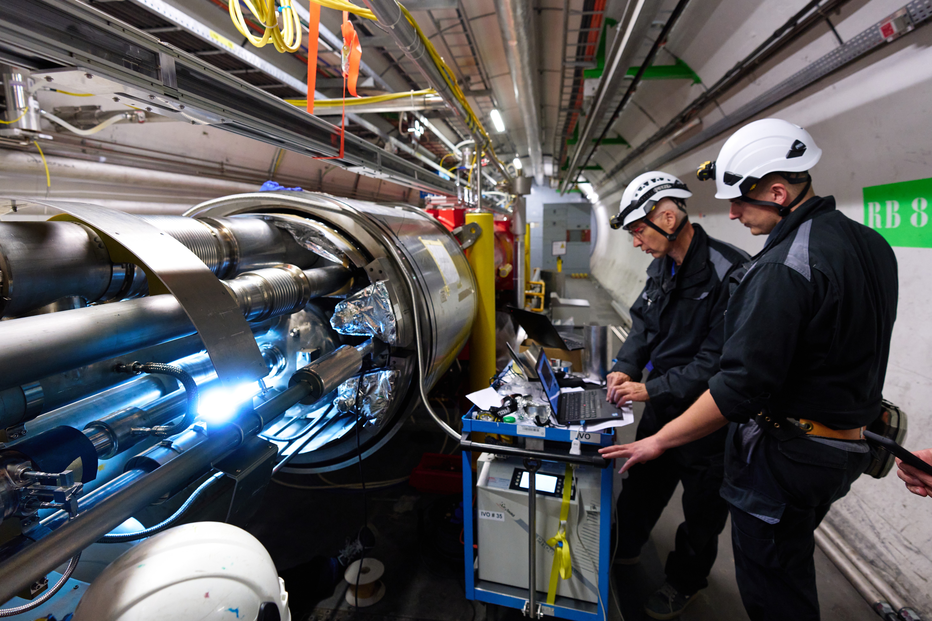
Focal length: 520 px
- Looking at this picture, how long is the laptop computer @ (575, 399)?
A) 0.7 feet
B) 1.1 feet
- B
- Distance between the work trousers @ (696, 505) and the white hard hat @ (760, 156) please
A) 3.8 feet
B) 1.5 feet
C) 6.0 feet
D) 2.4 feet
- A
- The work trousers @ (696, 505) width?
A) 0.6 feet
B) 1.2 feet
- B
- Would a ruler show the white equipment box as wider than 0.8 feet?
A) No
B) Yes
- B
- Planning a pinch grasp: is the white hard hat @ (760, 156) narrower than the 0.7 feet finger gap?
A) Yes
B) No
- B
